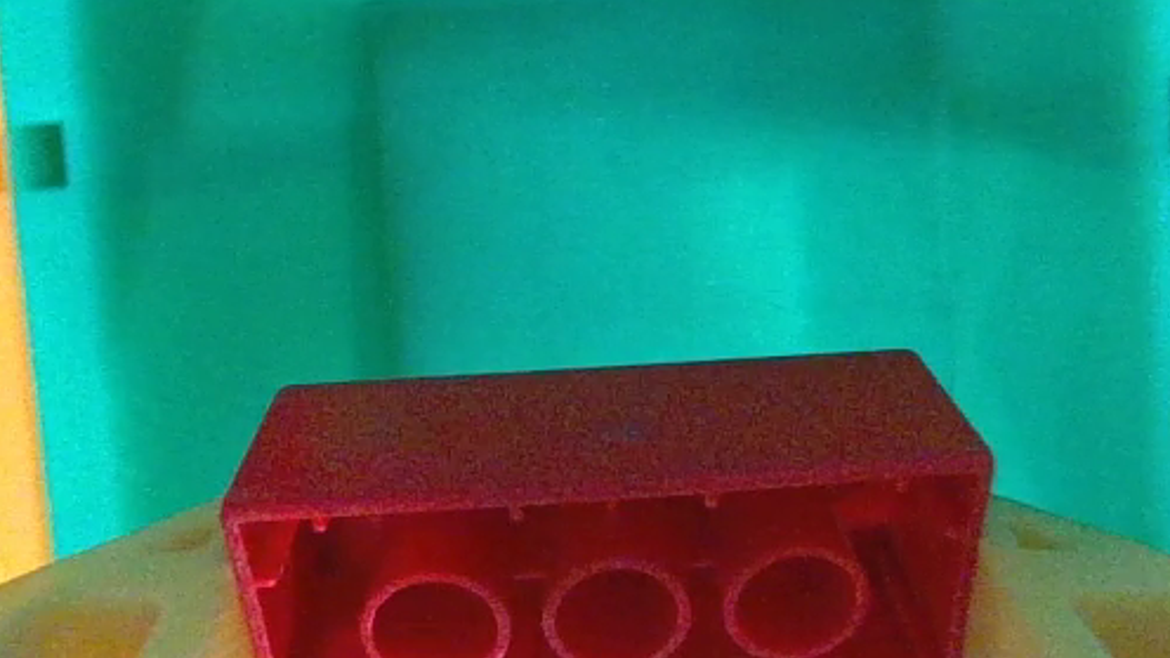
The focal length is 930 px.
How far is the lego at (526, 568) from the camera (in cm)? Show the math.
Real span ~ 6.0 cm
Edge pixels: (238, 585), (975, 543)
Apparent span = sqrt((975 - 238)**2 + (585 - 543)**2) = 738 px
Distance = focal length * real span / apparent span = 930 * 6.0 / 738 = 7.6 cm
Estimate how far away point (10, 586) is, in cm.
7.2
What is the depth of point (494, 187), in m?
0.17
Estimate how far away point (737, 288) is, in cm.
16.0
